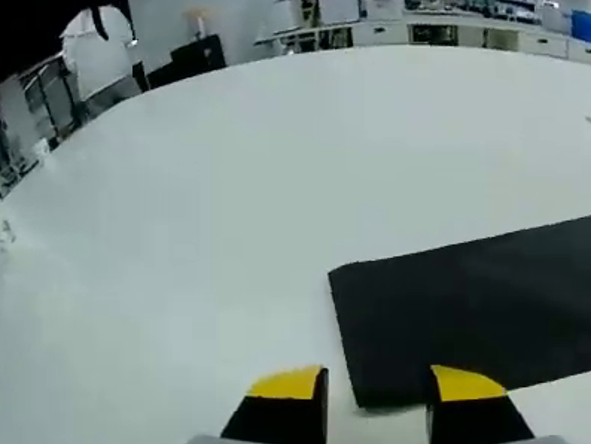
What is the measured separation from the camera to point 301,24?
6.856 ft

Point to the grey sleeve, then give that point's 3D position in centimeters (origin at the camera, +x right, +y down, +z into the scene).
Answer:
(538, 312), at (12.5, 4.8, 12.4)

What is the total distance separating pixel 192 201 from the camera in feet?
0.983

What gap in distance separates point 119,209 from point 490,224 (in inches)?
14.99

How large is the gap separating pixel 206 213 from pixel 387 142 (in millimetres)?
190

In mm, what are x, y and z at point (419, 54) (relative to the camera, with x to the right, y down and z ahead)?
(284, -428, 667)

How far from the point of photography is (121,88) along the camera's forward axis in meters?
1.494

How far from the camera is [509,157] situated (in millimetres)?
244

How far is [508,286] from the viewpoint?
142 millimetres

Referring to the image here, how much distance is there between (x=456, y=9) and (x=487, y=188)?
5.809m

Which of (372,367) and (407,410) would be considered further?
(372,367)

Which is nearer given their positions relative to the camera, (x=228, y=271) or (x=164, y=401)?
(x=164, y=401)

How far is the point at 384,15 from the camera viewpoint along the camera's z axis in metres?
1.801

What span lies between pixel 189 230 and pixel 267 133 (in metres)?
0.184

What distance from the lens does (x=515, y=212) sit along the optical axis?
188mm

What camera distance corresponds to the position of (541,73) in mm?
475

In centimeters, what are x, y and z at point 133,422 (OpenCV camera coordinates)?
(-10.1, 10.7, 13.5)

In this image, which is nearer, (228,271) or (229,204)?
(228,271)
